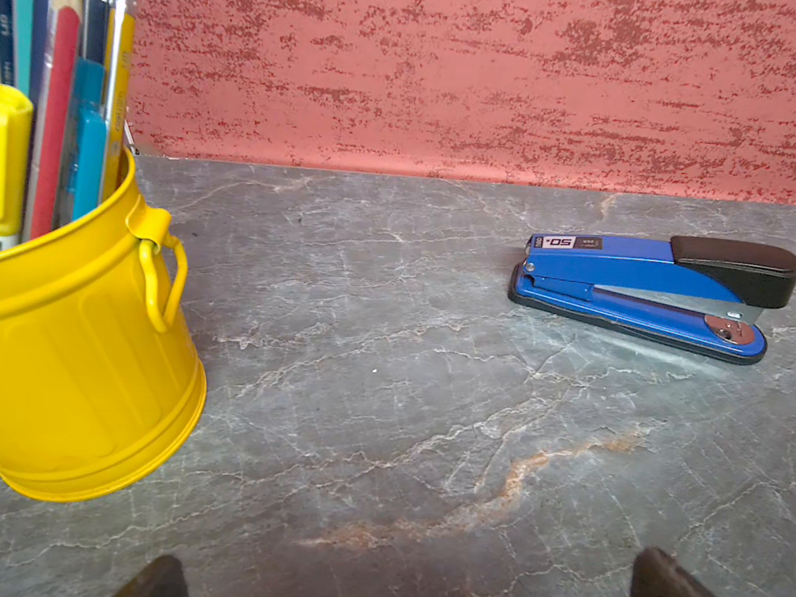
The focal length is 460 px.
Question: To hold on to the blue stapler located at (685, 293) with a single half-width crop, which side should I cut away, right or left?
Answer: left

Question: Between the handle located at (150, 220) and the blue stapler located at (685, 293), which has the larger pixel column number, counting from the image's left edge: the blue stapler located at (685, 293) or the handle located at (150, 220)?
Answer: the blue stapler

